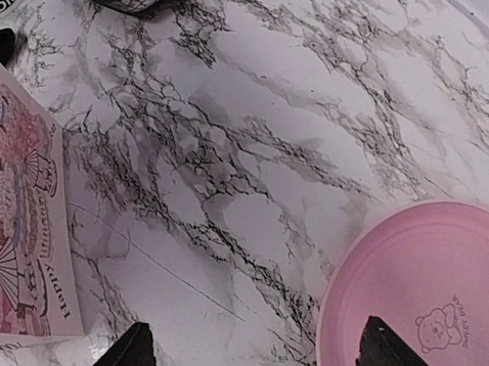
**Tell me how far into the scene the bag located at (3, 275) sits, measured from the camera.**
6.8 in.

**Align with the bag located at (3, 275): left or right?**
Left.

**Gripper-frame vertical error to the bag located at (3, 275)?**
Down by 2.0 in.

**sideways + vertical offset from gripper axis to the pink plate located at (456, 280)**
Right by 6.3 in, down by 3.9 in.

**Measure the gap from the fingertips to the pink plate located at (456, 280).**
8.6 in.

